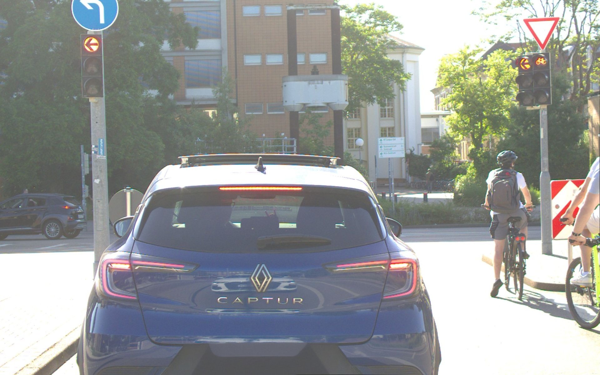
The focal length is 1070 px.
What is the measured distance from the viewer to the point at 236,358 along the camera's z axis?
4.85 metres

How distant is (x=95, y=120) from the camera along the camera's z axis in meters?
52.0

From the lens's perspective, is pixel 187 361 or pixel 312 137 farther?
pixel 312 137

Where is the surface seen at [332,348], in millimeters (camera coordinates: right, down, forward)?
(155, 746, 4881)

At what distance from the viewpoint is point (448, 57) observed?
7838 centimetres

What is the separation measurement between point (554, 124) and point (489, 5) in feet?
101

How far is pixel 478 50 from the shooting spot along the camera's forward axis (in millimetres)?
79701

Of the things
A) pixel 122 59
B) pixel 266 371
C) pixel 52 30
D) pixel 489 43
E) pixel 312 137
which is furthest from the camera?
pixel 489 43

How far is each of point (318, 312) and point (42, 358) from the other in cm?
386

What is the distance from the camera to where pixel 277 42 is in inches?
3131

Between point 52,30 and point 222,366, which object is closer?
point 222,366

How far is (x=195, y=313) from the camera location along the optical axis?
16.0ft

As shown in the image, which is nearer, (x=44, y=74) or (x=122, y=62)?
(x=44, y=74)

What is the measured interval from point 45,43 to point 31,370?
146 ft

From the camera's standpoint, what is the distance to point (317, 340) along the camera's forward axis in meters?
4.90

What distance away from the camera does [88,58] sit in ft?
170

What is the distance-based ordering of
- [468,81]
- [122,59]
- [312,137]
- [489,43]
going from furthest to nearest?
[468,81], [489,43], [312,137], [122,59]

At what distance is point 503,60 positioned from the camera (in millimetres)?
79726

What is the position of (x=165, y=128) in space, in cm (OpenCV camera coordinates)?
(-762, -314, 6140)

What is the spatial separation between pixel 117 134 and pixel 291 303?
57621 mm

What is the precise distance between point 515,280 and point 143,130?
42104 millimetres

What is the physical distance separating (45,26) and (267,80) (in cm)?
3096

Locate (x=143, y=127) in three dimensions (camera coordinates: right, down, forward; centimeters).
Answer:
(-790, -286, 5463)
